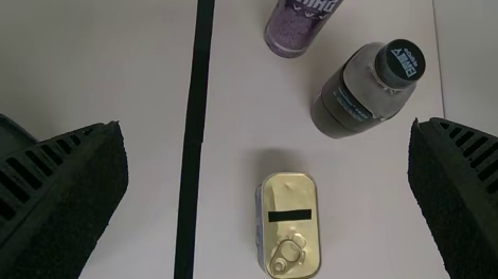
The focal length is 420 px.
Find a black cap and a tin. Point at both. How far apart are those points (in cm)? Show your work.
Black cap: at (398, 62), depth ≈ 34.4 cm
Tin: at (286, 200), depth ≈ 40.4 cm
Offset in the image plane ≈ 15.8 cm
Depth offset = 40.4 − 34.4 = 6.0 cm
Straight-line distance = √(offset in the image plane² + depth offset²) = √(15.8² + 6.0²) = 16.9 cm
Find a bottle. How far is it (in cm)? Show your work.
Position in the image: (371, 89)
Edges: (344, 64), (394, 114)
Size in the image = √((394 − 344)² + (114 − 64)²) = 71 px
Real size ≈ 6.5 cm
Distance = focal length × real size ÷ size in the image = 420 × 6.5 ÷ 71 = 38.5 cm
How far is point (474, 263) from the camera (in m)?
0.073
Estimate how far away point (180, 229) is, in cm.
41.1
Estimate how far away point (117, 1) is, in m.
0.461
